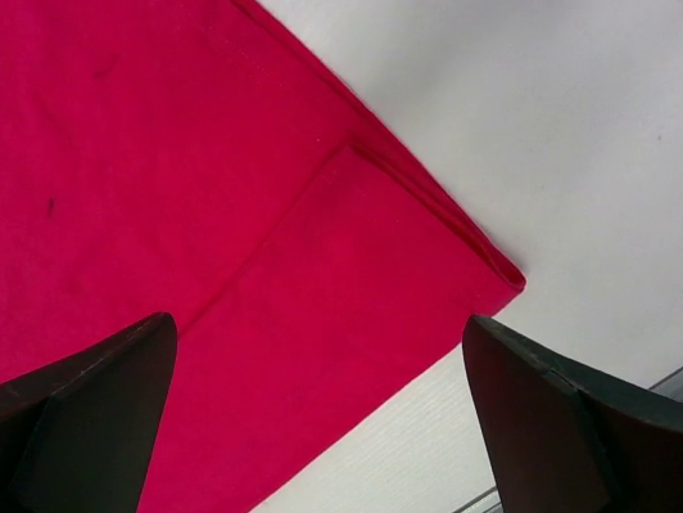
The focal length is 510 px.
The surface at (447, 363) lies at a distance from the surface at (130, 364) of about 218 mm.
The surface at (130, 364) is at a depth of 113 mm.
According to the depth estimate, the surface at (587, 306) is 282 mm from the camera.
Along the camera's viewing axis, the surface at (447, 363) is 298 mm out.
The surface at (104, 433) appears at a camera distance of 100 mm.
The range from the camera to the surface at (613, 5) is 225 mm.
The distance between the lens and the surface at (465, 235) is 263 mm.
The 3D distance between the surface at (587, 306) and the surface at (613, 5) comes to 150 mm.
